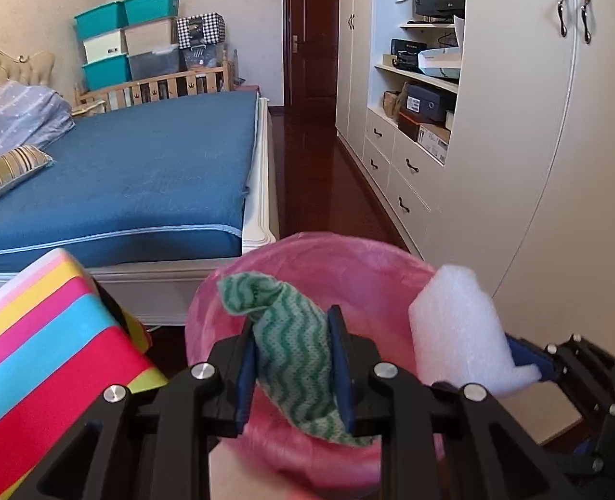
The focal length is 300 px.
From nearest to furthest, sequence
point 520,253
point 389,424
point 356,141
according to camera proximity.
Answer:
point 389,424 < point 520,253 < point 356,141

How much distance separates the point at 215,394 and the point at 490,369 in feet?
0.438

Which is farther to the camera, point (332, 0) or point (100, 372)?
point (332, 0)

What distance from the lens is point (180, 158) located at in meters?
0.864

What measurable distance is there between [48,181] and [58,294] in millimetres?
922

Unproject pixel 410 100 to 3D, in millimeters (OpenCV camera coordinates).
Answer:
(492, -700, 1215)

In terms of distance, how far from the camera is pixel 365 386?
0.254 feet

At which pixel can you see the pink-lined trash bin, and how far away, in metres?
(345, 263), 0.324 metres

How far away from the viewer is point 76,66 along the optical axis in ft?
6.550

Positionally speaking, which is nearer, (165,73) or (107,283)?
(107,283)

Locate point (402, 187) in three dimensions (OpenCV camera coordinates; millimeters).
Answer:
(475, -306, 1404)

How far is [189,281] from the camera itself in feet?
2.540

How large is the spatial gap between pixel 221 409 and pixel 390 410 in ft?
0.147

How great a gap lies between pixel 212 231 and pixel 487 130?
0.841 m

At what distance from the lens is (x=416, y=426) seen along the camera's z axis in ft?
0.193

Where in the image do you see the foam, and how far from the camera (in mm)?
(460, 331), 140 mm

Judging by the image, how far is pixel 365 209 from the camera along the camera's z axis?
1862mm

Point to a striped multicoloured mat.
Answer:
(32, 345)

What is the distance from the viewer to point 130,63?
2.228 metres

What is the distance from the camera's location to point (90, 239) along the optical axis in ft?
2.143

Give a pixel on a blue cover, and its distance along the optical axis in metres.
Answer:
(142, 176), 0.763 metres
